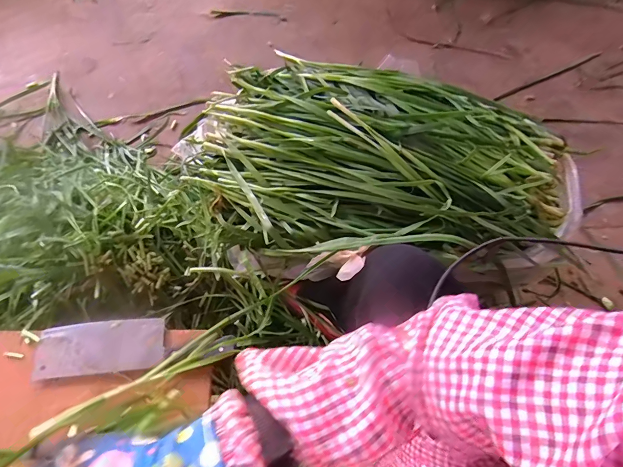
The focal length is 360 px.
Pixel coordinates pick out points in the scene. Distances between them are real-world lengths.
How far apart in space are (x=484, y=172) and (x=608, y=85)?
1.015 metres

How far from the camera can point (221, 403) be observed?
0.273m

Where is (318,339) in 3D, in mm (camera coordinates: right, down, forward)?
(16, 228, 780)

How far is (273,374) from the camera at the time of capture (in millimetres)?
280

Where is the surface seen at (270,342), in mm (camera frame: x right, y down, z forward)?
(-83, 220, 728)

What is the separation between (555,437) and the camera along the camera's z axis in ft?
0.659

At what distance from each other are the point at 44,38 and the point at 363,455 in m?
1.534

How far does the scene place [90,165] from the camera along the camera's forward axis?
2.956ft

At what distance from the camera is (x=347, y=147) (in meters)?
0.559

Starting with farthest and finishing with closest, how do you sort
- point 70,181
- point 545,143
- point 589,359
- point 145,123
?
point 145,123 > point 70,181 > point 545,143 > point 589,359

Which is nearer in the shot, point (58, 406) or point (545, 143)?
point (58, 406)

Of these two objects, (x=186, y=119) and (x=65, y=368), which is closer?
(x=65, y=368)

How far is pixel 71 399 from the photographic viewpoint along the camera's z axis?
0.491 metres

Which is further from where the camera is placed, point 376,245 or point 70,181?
point 70,181

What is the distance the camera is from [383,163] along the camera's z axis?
1.773 feet

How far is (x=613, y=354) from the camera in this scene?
0.201 metres

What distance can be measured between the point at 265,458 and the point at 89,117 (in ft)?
3.674

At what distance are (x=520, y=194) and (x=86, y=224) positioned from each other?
0.728 meters

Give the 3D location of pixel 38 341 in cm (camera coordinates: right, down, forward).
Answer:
(-39.2, 15.6, 51.6)

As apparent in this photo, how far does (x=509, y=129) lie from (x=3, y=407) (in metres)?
0.843

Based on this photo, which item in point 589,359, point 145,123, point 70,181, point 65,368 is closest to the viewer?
point 589,359

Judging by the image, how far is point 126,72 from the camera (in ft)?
3.768

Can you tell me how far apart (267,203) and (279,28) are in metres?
0.962
